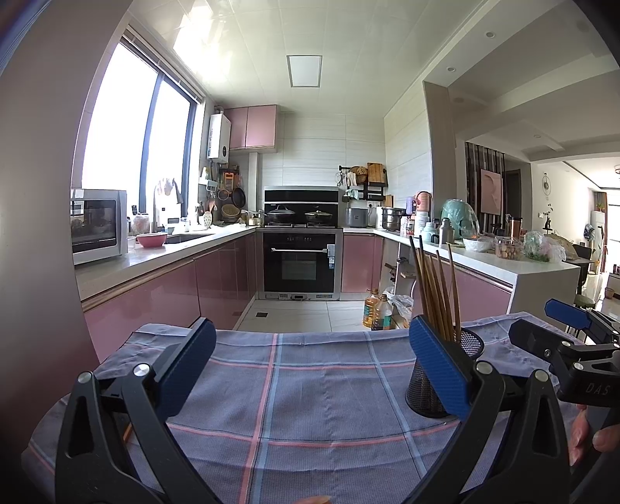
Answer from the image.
[request] Is the point at x=302, y=218 further back in the scene than the point located at x=422, y=390? (yes/no)
[reply] yes
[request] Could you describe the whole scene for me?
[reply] This is a bright home kitchen with glossy pinkish cabinets, pale counters along both sides and a built-in black oven at the far end. A checked cloth covers the surface in the foreground, with a black mesh holder of thin sticks standing on it. Black gripper parts with blue pads reach in from the bottom and right edges.
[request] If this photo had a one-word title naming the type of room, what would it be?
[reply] Kitchen
[request] Distance, the oven located at x=300, y=264 to the blue checked cloth located at x=310, y=387, in m?
[reply] 2.22 m
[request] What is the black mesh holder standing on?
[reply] It is standing on the checked cloth in the foreground.
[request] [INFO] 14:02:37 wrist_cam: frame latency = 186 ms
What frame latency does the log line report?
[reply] 186 ms
[request] In terms of depth, which comes first from the camera: the blue checked cloth located at x=310, y=387 or the oven located at x=300, y=264?
[reply] the blue checked cloth
